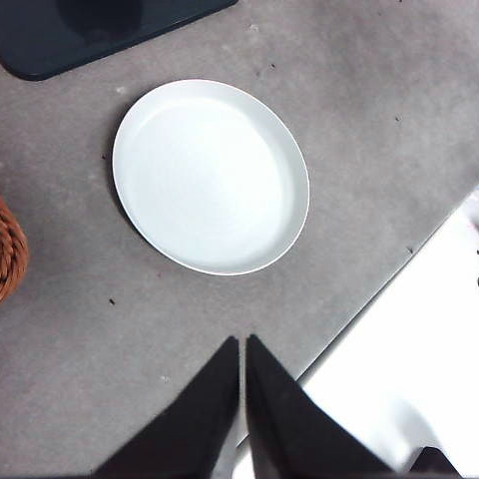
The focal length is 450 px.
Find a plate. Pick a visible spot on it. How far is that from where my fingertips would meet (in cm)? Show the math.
Where the fingertips would meet: pixel (246, 348), depth ≈ 12.3 cm
Plate: pixel (211, 177), depth ≈ 42.1 cm
Forward = object depth − fingertip depth = 42.1 − 12.3 = 29.8 cm
Right of the fingertips ≈ -3.1 cm
Down from the fingertips ≈ -8.8 cm
Distance = √(forward² + right² + down²) = √(29.8² + (-3.1)² + (-8.8)²) = 31.2 cm
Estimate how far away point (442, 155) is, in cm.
56.3
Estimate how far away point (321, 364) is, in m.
0.419
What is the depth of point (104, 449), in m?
0.330
